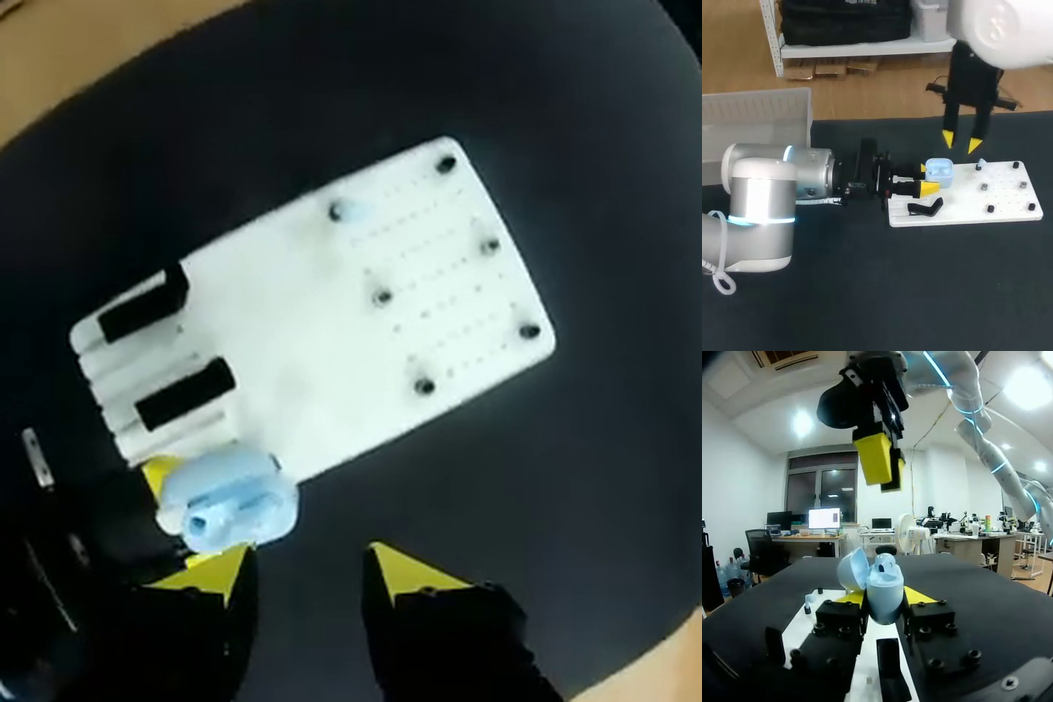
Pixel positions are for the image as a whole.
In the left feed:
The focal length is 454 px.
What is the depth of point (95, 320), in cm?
27.6
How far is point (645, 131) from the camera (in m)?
0.273
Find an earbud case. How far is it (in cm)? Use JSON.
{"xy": [231, 497], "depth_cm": 17.3}
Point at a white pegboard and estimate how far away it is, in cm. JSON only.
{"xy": [359, 316], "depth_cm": 27.7}
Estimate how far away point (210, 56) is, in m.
0.266
